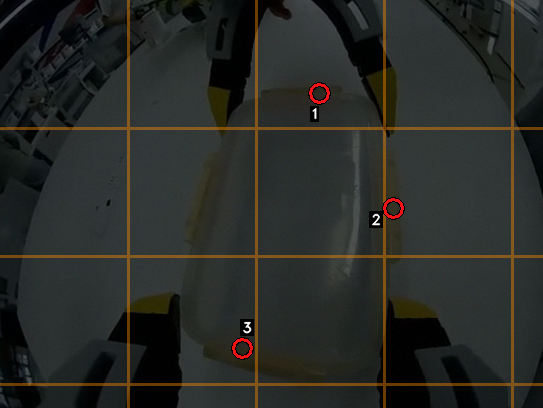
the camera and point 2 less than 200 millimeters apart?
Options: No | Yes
Yes
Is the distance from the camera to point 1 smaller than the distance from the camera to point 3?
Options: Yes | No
No
